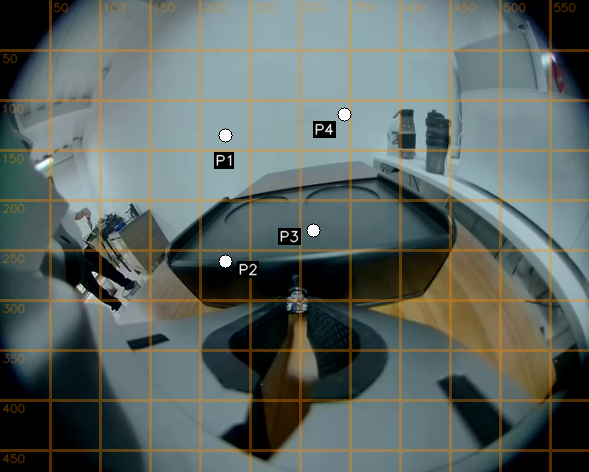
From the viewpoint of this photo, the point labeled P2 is 4 in away.
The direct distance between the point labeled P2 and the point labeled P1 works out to 38 in.
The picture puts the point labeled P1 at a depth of 28 in.
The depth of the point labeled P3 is 5 in.
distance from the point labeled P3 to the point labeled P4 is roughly 32 in
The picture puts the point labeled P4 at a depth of 23 in.
